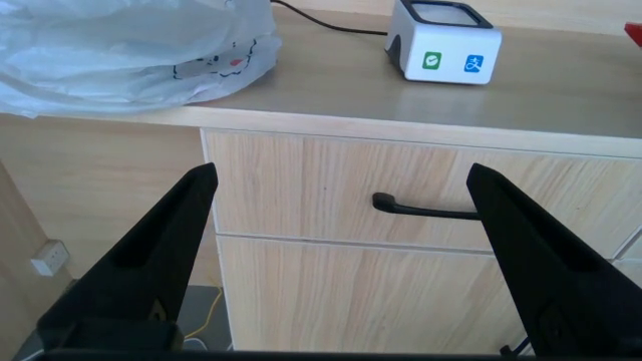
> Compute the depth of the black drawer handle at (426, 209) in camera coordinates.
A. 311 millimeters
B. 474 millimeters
A
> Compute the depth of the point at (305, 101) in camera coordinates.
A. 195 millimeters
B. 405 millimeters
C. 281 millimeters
C
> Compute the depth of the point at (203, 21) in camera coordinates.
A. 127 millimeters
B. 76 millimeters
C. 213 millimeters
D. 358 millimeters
C
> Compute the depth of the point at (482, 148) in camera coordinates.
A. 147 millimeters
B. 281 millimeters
B
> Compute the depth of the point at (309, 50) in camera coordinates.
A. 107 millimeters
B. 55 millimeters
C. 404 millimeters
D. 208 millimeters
C
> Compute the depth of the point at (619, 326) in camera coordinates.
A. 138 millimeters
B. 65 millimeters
B
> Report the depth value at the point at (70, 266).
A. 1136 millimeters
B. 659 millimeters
A
